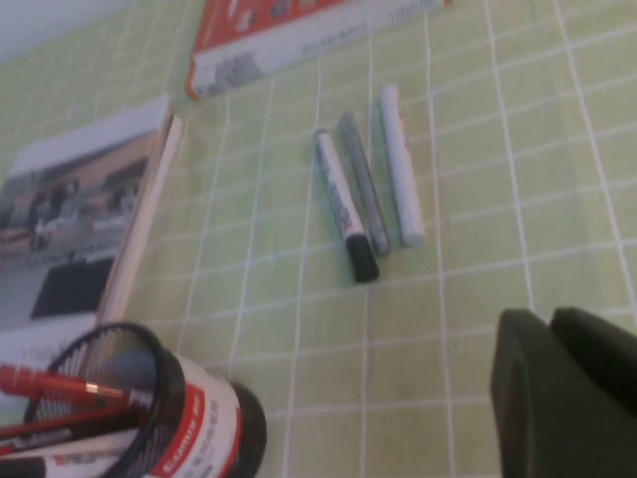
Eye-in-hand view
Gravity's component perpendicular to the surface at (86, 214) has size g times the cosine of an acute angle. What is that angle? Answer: 2 deg
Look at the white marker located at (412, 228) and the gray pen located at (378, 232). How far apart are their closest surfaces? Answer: 0.009m
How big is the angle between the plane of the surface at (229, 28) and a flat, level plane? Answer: 1 deg
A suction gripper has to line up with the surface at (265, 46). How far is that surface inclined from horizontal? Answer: 60 deg
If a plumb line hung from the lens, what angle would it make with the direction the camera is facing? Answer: 44 deg
